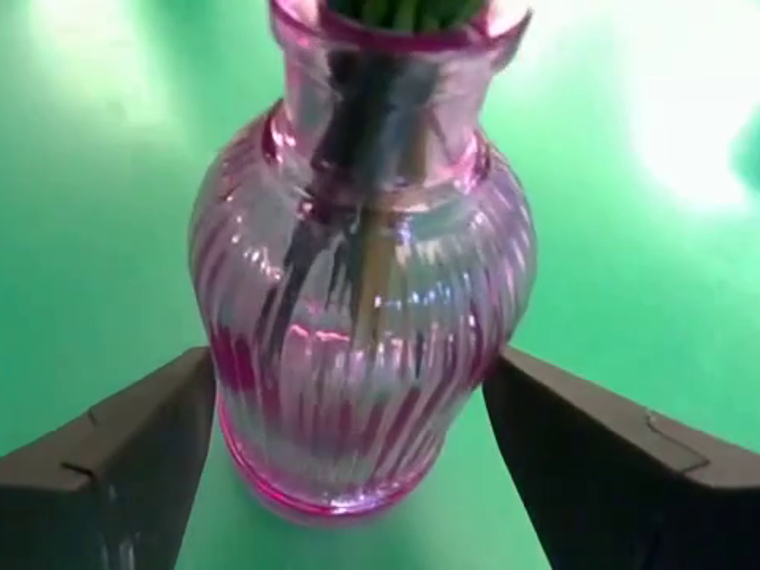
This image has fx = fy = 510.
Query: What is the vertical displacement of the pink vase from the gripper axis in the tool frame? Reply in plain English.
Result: Estimate: 2.2 cm up.
